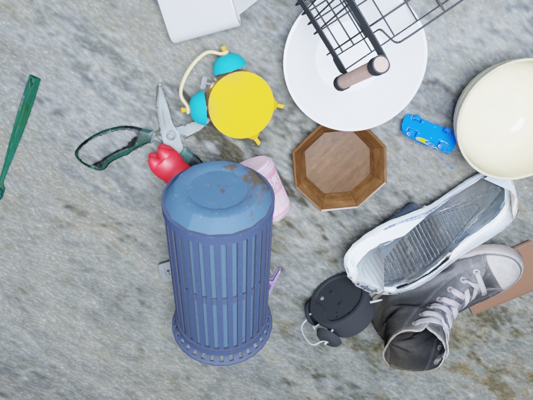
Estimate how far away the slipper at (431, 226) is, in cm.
75.2
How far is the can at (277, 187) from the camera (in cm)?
72.0
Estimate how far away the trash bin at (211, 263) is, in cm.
67.8
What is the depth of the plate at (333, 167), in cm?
72.9
